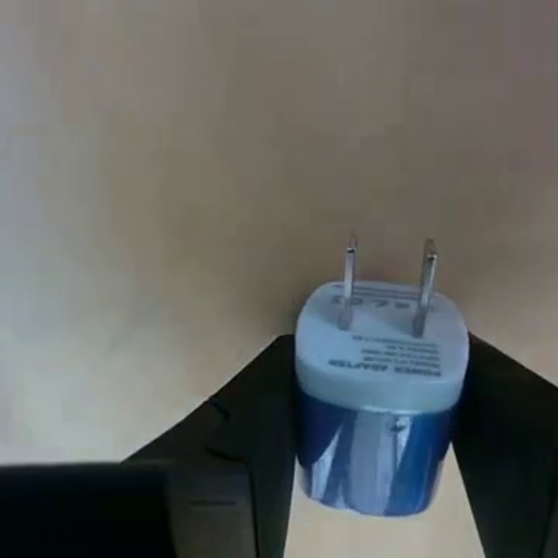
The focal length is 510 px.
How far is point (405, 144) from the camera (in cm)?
9.5
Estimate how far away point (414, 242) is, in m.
0.103
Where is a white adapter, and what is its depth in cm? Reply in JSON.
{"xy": [382, 338], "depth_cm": 8.3}
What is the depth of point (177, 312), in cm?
11.0
